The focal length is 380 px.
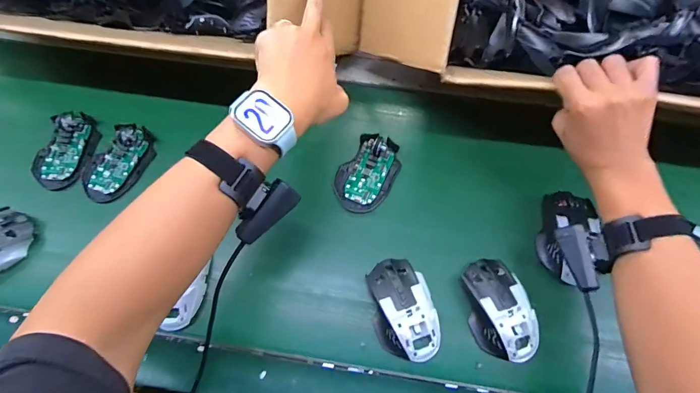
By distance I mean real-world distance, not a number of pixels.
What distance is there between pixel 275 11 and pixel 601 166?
0.387 metres

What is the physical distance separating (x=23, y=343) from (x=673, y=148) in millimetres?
926

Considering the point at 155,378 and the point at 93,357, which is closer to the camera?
the point at 93,357

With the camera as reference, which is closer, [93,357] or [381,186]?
[93,357]

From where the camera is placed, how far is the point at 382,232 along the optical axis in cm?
60.9

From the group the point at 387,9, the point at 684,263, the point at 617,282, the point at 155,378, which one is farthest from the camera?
the point at 387,9

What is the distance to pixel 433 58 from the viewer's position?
41.6cm

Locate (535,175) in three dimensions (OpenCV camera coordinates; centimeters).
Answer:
(26.9, -3.1, 54.6)

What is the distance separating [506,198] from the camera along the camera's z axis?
57.0 cm

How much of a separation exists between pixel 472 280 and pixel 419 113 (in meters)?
0.271

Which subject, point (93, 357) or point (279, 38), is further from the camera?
point (279, 38)

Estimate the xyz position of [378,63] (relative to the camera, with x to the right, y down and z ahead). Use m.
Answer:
(0.045, -0.210, 0.592)

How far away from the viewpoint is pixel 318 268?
23.70 inches

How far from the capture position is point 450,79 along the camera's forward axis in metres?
0.419

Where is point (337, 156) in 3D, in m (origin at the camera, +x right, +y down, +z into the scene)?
(-0.020, -0.062, 0.591)

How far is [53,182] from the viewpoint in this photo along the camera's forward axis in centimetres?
49.5

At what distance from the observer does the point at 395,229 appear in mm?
608

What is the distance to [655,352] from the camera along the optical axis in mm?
315

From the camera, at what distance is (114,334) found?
268 mm

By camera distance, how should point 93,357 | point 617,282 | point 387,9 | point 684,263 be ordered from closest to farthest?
1. point 93,357
2. point 684,263
3. point 617,282
4. point 387,9

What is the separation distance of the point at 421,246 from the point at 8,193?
67.9 centimetres

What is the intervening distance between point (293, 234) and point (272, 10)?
0.323 meters

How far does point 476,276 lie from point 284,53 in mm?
329
